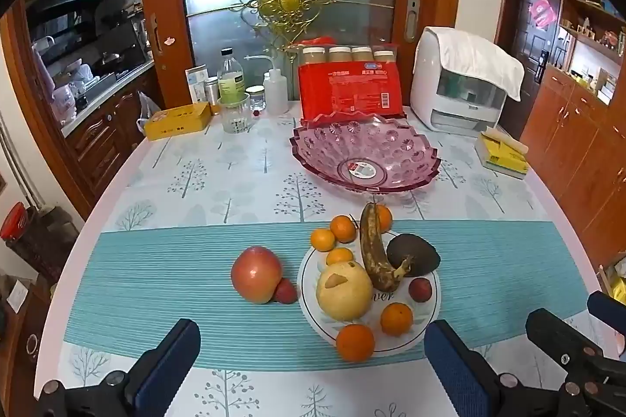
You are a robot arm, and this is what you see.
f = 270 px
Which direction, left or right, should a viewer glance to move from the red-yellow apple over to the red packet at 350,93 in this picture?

right

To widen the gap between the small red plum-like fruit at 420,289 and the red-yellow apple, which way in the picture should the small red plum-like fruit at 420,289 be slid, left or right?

right

